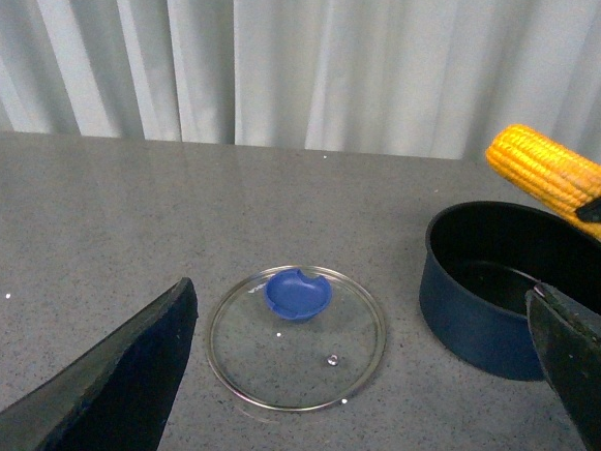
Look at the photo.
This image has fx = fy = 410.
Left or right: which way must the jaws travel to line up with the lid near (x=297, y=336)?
In the photo, the lid near (x=297, y=336) is found to the left of the gripper.
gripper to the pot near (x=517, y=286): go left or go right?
From the hand's current position, the pot near (x=517, y=286) is to the right.
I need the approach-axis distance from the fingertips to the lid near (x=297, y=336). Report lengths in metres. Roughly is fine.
Ignoring sideways offset, the lid near (x=297, y=336) is ahead of the fingertips along the gripper's pointing direction by 0.20 m.
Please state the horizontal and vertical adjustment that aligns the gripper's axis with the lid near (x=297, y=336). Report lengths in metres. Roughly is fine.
Aligning the claw with the lid near (x=297, y=336) in the gripper frame takes 0.03 m to the left and 0.23 m down.
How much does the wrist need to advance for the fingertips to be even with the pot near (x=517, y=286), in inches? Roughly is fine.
The fingertips would draw even with the pot near (x=517, y=286) after a forward move of 11 in.
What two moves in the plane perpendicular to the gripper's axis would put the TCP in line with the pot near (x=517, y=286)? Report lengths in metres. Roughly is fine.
The sideways and vertical offset from the gripper's axis to the pot near (x=517, y=286) is 0.21 m to the right and 0.23 m down.
